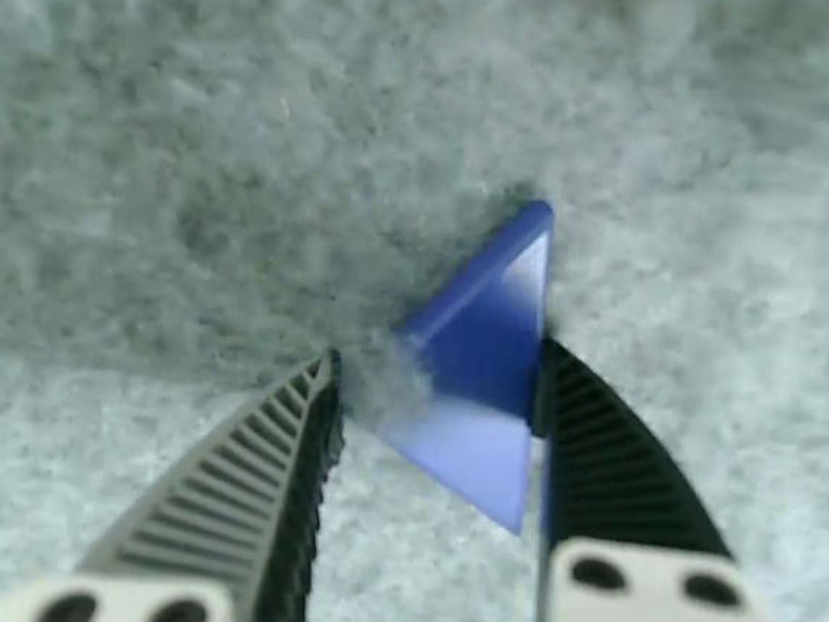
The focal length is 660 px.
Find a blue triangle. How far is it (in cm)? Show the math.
Pixel: (477, 342)
Edge pixels: (412, 354), (536, 367)
Span in the image = sqrt((536 - 412)^2 + (367 - 354)^2) = 125 px
Actual span: about 2.2 cm
Distance = focal length * actual span / span in the image = 660 * 2.2 / 125 = 11.6 cm
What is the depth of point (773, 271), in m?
0.12
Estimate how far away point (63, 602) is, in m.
0.07
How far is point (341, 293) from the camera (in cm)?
11.0
